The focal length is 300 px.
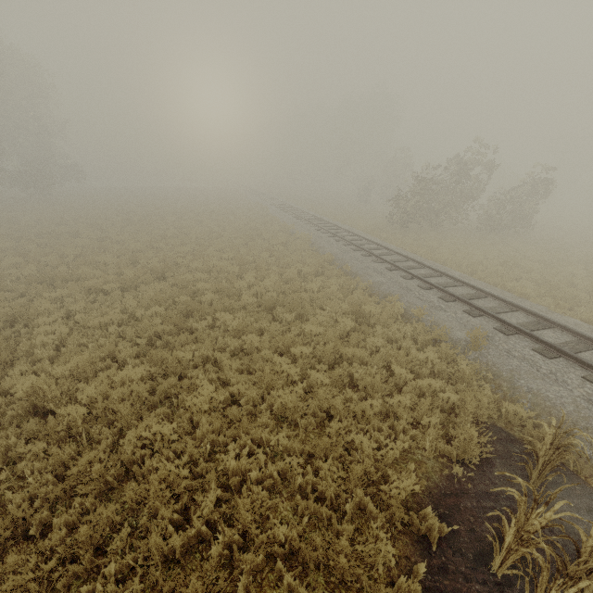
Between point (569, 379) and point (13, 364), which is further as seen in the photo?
point (13, 364)

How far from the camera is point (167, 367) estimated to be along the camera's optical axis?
7.78 m

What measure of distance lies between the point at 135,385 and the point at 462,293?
11.8 m

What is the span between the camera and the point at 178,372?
7.71 meters

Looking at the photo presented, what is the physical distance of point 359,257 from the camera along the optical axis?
16.4 metres

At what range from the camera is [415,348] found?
28.9ft

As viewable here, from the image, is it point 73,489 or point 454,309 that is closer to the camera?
point 73,489

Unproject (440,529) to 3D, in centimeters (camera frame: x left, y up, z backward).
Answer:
(-219, -354, -450)

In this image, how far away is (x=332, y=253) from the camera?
17578 mm

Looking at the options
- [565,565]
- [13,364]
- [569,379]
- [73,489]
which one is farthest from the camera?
[13,364]

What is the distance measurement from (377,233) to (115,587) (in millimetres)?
22031

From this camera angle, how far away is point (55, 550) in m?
4.21

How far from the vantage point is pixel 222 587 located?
393 centimetres

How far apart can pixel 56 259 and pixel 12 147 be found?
88.3 ft

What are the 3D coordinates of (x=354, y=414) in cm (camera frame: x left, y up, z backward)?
(-125, -256, -641)

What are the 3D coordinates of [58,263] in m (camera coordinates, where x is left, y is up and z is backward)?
(11.40, 1.58, -14.23)

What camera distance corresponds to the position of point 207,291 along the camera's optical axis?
470 inches

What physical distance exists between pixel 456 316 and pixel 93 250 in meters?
18.8

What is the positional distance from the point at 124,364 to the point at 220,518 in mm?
5101

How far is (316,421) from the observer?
6.41 metres

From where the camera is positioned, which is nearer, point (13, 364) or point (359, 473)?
point (359, 473)

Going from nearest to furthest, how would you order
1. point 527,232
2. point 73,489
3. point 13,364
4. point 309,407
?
point 73,489 → point 309,407 → point 13,364 → point 527,232
